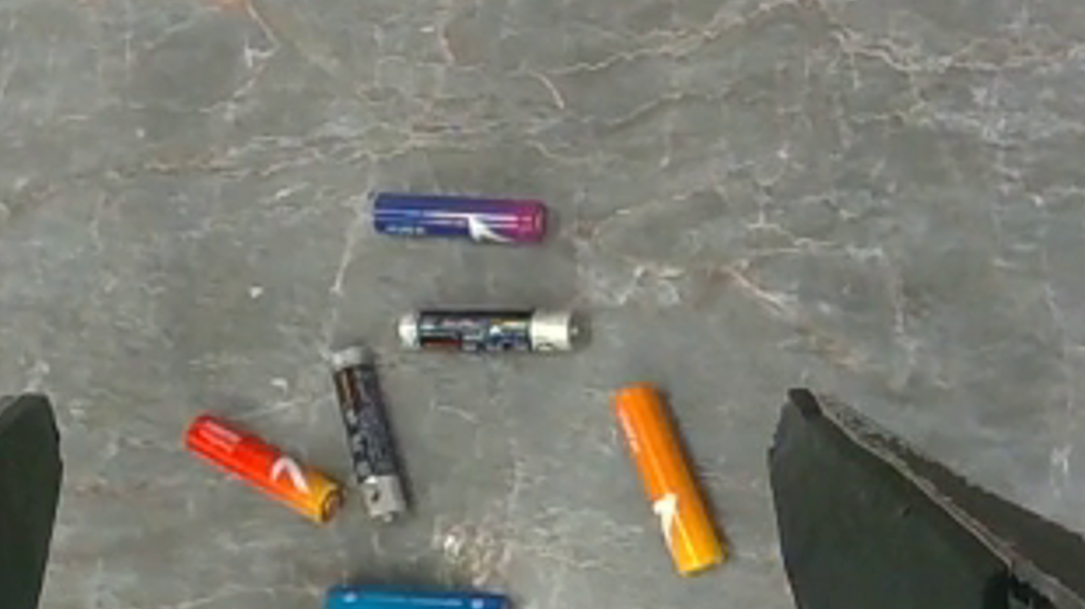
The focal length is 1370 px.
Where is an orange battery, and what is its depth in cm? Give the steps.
Pixel: (694, 544)
Endpoints: (632, 386), (704, 568)
Apparent size = √((704 − 632)² + (568 − 386)²) = 196 px
True size ≈ 4.3 cm
Depth = focal length × true size ÷ apparent size = 1370 × 4.3 ÷ 196 = 30.1 cm
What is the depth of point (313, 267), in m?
0.355
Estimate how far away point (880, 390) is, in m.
0.301
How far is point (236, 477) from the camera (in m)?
0.344
